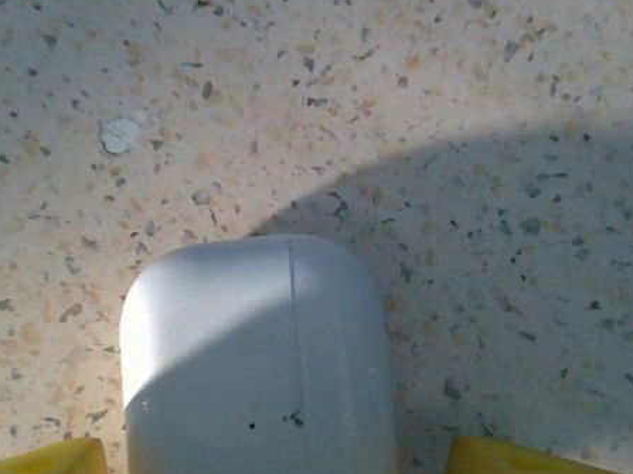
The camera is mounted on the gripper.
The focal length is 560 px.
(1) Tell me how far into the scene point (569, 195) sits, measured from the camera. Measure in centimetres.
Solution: 11.2
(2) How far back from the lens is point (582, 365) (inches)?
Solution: 4.2
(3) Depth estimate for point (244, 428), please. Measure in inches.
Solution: 3.2
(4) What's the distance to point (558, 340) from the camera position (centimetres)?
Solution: 10.8
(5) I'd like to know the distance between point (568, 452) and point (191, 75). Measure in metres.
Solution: 0.103
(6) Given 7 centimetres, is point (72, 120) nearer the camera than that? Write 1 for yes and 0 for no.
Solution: 0
